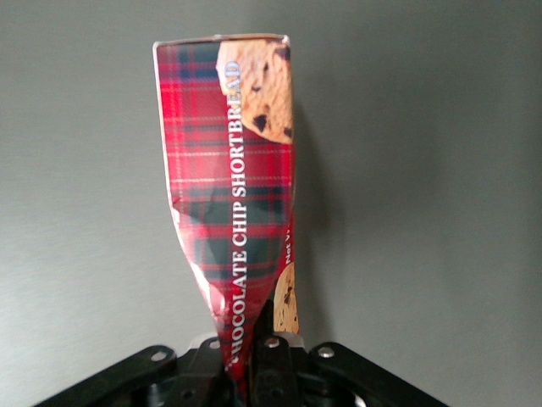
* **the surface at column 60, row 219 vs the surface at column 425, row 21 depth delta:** 2.6 centimetres.
